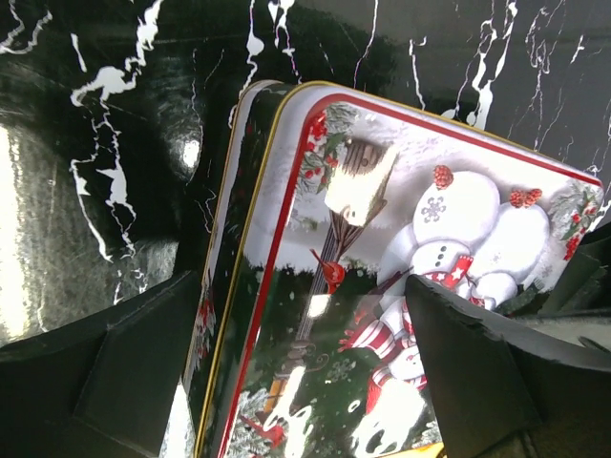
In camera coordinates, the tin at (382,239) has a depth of 135 mm.
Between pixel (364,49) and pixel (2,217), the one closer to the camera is pixel (2,217).
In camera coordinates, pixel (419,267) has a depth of 148 mm.
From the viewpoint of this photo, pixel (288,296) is 128 mm away.
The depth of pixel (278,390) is 143 mm.
